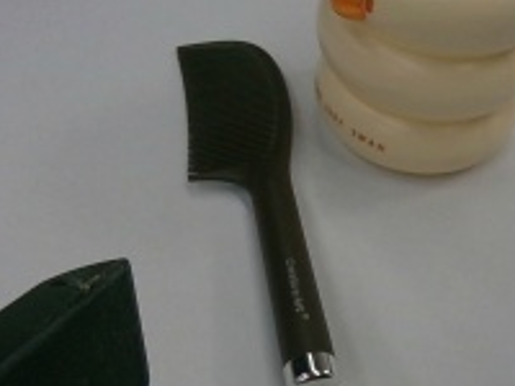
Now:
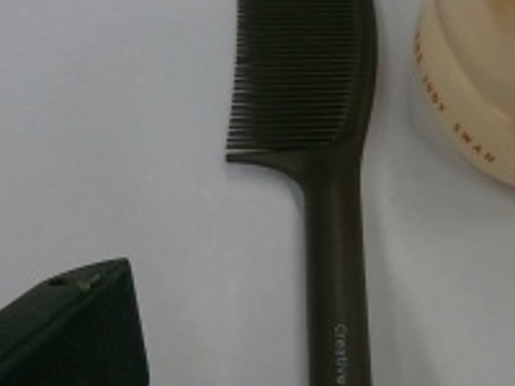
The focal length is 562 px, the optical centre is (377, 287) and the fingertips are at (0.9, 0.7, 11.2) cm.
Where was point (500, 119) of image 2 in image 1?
[382, 117]
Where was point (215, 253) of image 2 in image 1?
[187, 244]
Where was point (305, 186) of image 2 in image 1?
[249, 188]
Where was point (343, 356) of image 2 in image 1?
[295, 278]
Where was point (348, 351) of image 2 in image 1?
[298, 275]
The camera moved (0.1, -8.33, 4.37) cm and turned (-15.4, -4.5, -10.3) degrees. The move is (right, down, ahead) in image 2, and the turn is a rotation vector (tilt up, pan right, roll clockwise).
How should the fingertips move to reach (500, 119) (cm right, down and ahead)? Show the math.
Match in image 1: (382, 117)
Lens distortion: small
Corrected for the turn = (382, 117) rotated by (15.4, 4.5, 10.3) degrees = (479, -60)
Disparity in y = -60 - 119 = -179 px
Pixels from centre = -60 - 287 = -347 px
Depth = (focal length * move down - pixels from centre * move ahead) / disparity = (562 * (-8.33) - (-347) * 4.37) / (-179) = (-4681.46 - (-1516.39)) / (-179) = -3165.07 / (-179) = 17.7 cm
Right of the camera = (x - centre x) * depth / focal length = (500 - 377) * 17.7 / 562 = 3.9 cm
Down from the camera = (y - centre y) * depth / focal length = (119 - 287) * 17.7 / 562 = -5.3 cm
Offset = (right, down, depth) - fingertips = (3.9, -5.3, 17.7) - (0.9, 0.7, 11.2) = (3.0, -6.0, 6.5) cm
Between the fingers? no
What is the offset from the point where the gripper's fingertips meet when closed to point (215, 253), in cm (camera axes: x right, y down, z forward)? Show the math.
Match in image 1: (187, 244)
Lens distortion: small
Corrected for the turn = (187, 244) rotated by (15.4, 4.5, 10.3) degrees = (249, 57)
Disparity in y = 57 - 253 = -196 px
Pixels from centre = 57 - 287 = -230 px
Depth = (focal length * move down - pixels from centre * move ahead) / disparity = (562 * (-8.33) - (-230) * 4.37) / (-196) = (-4681.46 - (-1005.1)) / (-196) = -3676.36 / (-196) = 18.8 cm
Right of the camera = (x - centre x) * depth / focal length = (215 - 377) * 18.8 / 562 = -5.4 cm
Down from the camera = (y - centre y) * depth / focal length = (253 - 287) * 18.8 / 562 = -1.1 cm
Offset = (right, down, depth) - fingertips = (-5.4, -1.1, 18.8) - (0.9, 0.7, 11.2) = (-6.3, -1.8, 7.6) cm
Between the fingers? no
